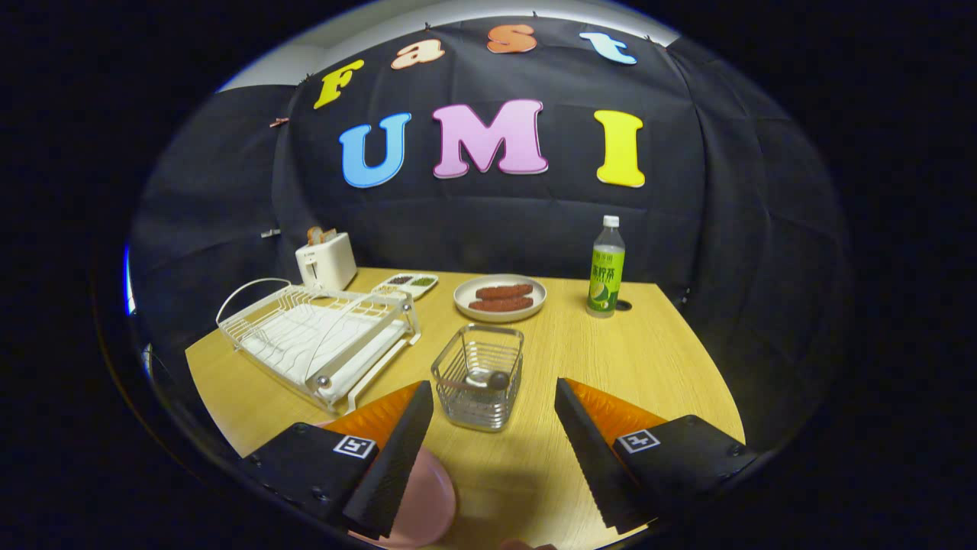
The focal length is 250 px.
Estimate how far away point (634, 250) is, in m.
0.679
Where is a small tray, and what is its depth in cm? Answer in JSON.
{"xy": [405, 285], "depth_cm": 62.0}
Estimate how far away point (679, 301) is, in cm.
72.0
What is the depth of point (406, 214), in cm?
74.8
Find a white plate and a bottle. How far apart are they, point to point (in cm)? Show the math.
White plate: pixel (507, 279), depth ≈ 60.7 cm
Bottle: pixel (608, 245), depth ≈ 40.2 cm
Offset across the image ≈ 18.2 cm
Depth offset = 60.7 − 40.2 = 20.5 cm
Distance = √(offset across the image² + depth offset²) = √(18.2² + 20.5²) = 27.4 cm
